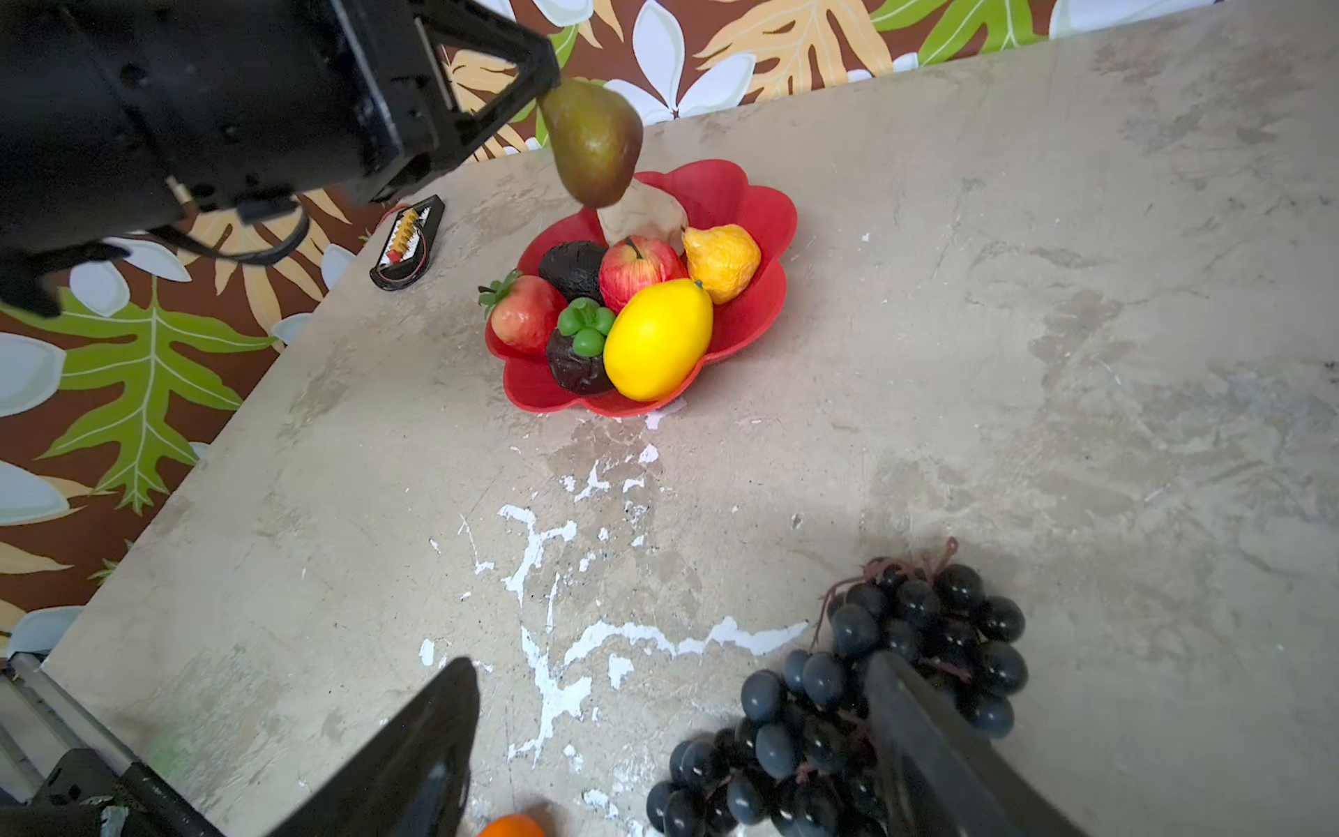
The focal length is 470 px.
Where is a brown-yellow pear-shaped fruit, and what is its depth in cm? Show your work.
Position in the image: (593, 120)
Edges: (553, 151), (642, 126)
Size in pixels = √((642 - 553)² + (151 - 126)²) = 92 px
True size ≈ 4.6 cm
Depth = focal length × true size / size in pixels = 470 × 4.6 / 92 = 23.5 cm
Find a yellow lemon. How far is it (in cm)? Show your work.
Position in the image: (657, 338)
Edges: (617, 389), (700, 285)
Size in pixels = √((700 - 617)² + (389 - 285)²) = 133 px
True size ≈ 8.2 cm
Depth = focal length × true size / size in pixels = 470 × 8.2 / 133 = 29.0 cm
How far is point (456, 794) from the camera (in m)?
0.085
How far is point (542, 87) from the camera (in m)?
0.222
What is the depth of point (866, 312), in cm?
33.3
